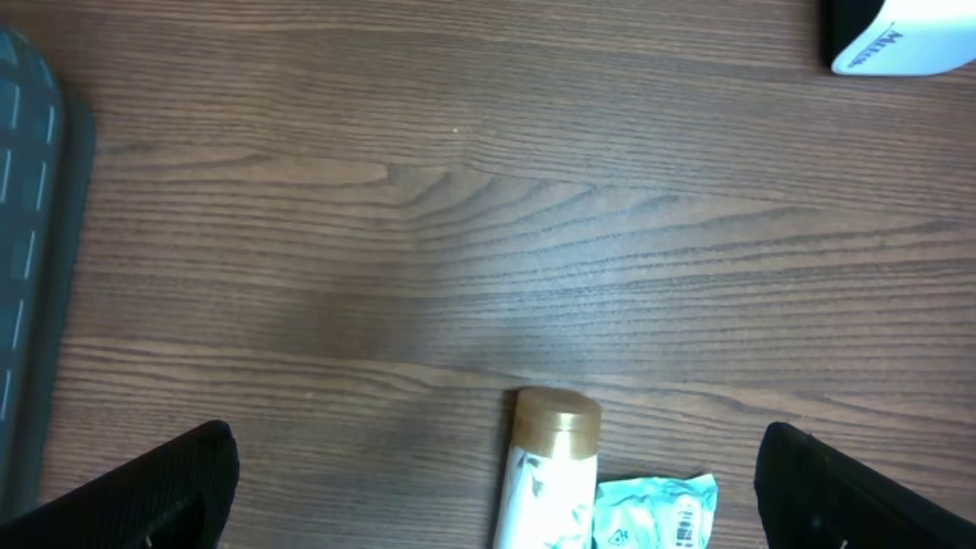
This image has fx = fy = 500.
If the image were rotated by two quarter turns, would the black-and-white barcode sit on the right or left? Left
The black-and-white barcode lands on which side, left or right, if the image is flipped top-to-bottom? Right
